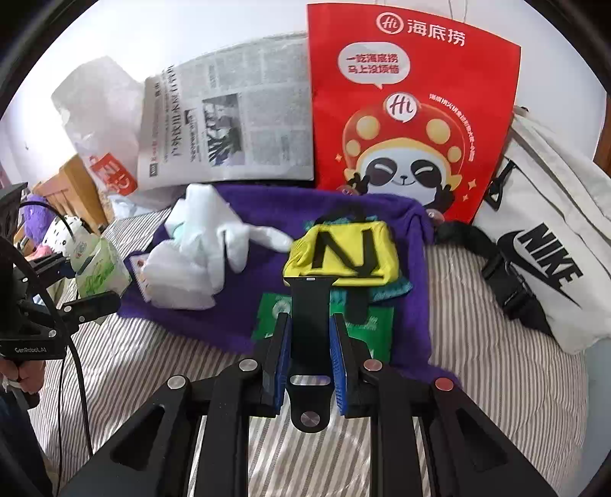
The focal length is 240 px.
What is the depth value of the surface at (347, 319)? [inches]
Roughly 8 inches.
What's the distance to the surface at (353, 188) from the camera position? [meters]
0.29 meters or so.
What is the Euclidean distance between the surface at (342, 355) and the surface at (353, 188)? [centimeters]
Close to 25 centimeters.
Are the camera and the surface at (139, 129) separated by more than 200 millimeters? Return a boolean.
true
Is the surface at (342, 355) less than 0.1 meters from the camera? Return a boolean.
true
